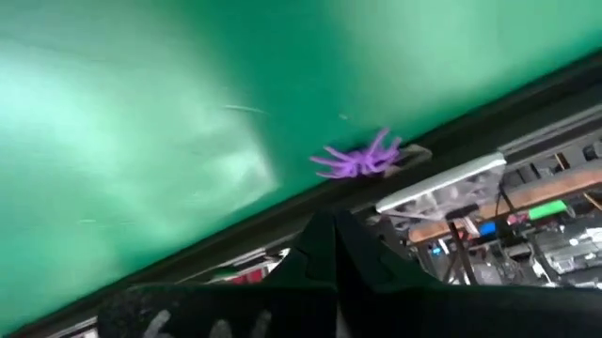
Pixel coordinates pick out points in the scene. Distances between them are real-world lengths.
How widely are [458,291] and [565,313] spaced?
13 millimetres

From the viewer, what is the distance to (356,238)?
0.080 m

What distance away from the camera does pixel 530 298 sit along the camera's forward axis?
0.035 meters

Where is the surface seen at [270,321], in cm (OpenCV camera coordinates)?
(-0.4, 1.8, 3.6)

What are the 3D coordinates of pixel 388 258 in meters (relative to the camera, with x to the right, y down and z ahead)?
(0.019, 0.020, 0.069)

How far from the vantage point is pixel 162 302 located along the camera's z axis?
0.035m

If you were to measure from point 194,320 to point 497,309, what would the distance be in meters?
0.036

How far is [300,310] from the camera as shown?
0.036 meters

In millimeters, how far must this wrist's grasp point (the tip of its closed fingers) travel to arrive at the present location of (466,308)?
74

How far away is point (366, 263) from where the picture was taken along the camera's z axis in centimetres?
6.8

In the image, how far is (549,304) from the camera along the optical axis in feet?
0.116

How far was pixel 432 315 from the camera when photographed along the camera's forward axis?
40mm

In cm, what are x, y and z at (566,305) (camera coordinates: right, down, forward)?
(3.1, 1.6, 3.5)

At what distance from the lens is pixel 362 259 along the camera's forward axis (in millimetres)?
70

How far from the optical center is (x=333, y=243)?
0.079 meters
